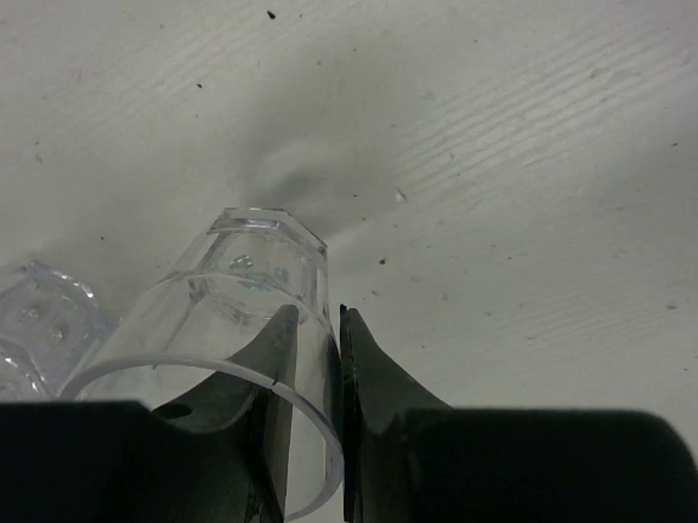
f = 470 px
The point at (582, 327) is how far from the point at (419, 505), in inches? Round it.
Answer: 8 in
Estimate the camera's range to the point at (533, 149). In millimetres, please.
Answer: 174 mm
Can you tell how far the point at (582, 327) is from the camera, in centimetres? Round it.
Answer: 21 cm
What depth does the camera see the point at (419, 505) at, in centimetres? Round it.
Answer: 4 cm
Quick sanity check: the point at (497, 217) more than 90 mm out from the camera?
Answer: Yes
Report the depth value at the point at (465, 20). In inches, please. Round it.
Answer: 6 in
